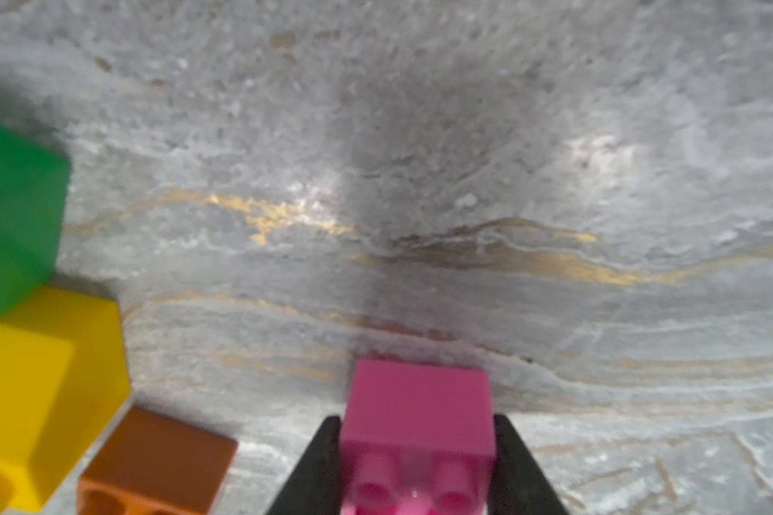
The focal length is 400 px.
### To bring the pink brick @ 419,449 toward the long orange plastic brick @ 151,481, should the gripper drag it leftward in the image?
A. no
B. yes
B. yes

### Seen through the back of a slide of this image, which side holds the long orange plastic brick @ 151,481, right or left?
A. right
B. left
A. right

